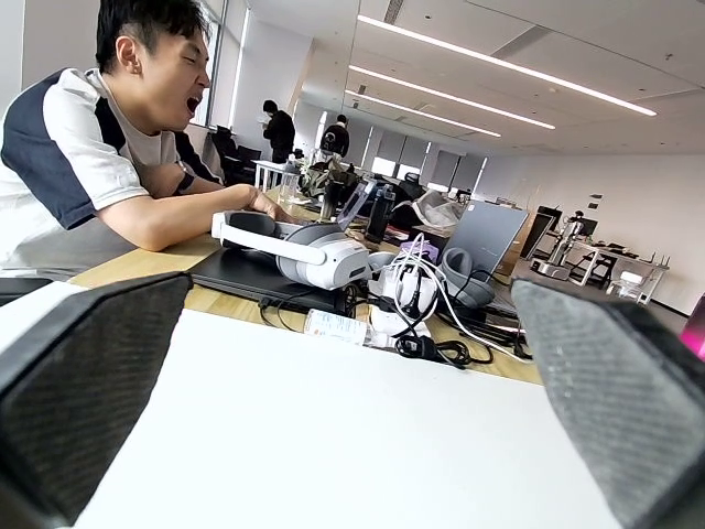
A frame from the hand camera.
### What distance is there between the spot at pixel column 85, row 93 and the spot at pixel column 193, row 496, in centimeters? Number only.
73.9

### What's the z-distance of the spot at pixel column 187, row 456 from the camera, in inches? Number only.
10.0

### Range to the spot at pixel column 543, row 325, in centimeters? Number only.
7.4

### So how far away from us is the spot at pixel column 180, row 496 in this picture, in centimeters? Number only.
22.5

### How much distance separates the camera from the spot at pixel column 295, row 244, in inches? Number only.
21.4

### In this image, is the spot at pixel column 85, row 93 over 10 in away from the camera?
yes

